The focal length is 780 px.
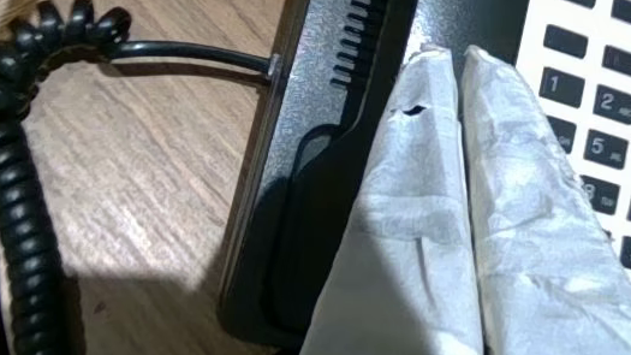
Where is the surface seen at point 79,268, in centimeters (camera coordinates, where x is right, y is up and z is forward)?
(-6.9, -2.6, 24.2)

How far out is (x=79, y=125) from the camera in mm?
248

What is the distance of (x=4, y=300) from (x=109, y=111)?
0.063 metres

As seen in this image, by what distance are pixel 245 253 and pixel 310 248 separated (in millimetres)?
20

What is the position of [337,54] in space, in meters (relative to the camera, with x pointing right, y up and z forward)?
(0.007, 0.036, 0.226)

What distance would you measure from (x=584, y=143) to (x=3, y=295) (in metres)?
0.181

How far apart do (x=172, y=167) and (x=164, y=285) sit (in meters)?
0.036

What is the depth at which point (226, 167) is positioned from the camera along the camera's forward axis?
0.840 feet

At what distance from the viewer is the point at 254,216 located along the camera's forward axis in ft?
0.737

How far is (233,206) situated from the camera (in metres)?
0.255

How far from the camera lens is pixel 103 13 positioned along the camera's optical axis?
25.6cm

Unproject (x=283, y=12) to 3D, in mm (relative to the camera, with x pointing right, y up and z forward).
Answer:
(-10, 57, 271)

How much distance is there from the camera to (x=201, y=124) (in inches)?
10.10

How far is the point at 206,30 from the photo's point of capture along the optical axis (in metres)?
0.263

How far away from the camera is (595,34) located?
24.8cm

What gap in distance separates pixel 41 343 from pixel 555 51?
0.576 ft

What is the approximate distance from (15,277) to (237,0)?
0.367 feet

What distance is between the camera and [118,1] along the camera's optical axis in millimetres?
258
